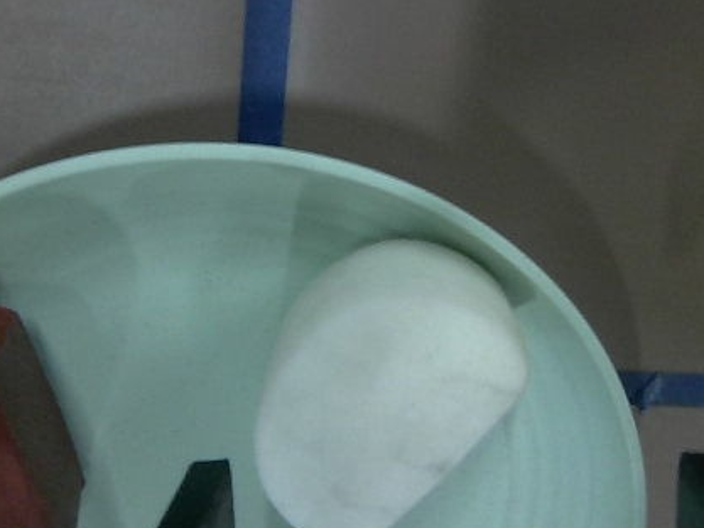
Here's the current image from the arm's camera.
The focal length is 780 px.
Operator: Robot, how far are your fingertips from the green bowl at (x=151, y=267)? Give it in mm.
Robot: 79
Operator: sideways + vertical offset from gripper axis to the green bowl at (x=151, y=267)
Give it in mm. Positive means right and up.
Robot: [-65, 42]
